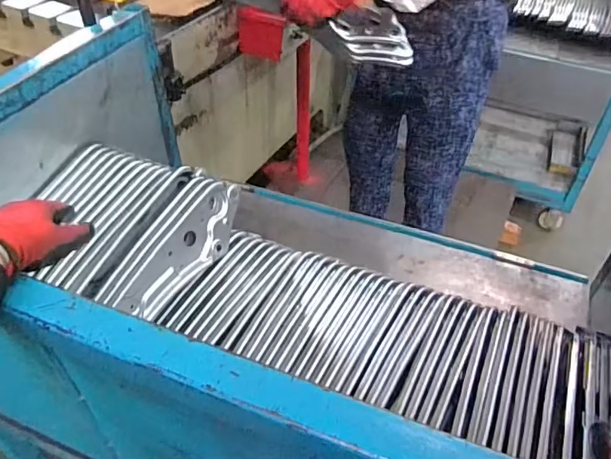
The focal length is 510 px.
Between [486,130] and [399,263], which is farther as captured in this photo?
[486,130]

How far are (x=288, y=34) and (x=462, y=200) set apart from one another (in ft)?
3.41

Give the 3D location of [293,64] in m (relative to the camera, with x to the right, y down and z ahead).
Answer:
(-0.042, -0.587, 1.805)

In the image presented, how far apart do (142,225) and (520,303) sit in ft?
2.30

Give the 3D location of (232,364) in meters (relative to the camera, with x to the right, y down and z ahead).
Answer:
(-0.057, 0.106, 0.398)

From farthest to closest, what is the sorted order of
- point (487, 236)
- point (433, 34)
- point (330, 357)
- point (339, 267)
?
1. point (487, 236)
2. point (433, 34)
3. point (339, 267)
4. point (330, 357)

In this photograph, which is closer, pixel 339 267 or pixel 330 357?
pixel 330 357

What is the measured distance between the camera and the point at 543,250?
2367 millimetres

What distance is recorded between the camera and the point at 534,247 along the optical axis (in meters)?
2.38

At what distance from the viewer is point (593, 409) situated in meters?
0.68

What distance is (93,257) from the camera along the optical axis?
2.435 ft

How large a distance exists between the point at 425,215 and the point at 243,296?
706 millimetres

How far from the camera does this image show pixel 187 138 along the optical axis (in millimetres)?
1447

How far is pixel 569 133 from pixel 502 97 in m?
0.47

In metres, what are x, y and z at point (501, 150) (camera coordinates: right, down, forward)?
(0.899, -0.362, 2.328)

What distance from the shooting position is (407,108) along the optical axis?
1.23 metres

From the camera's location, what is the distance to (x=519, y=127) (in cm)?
262.9

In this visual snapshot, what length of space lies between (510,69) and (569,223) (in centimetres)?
74.3

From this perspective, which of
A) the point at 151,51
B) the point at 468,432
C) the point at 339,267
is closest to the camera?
the point at 468,432

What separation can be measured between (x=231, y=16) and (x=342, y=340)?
1.01 meters

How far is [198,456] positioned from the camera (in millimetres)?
531

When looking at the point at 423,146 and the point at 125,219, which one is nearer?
the point at 125,219

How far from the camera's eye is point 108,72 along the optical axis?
894mm
